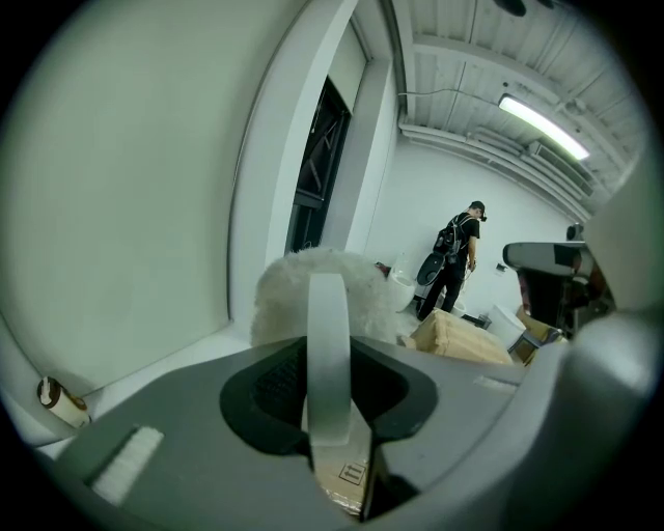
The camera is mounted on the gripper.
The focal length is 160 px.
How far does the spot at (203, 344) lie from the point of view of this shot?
Relative to the camera, the spot at (203, 344) sits at a depth of 0.51 m.
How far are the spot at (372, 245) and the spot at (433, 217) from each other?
The direct distance between the spot at (372, 245) and the spot at (433, 217) works out to 1.06 m.
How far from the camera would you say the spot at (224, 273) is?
The range from the camera to the spot at (224, 273) is 0.54 m.
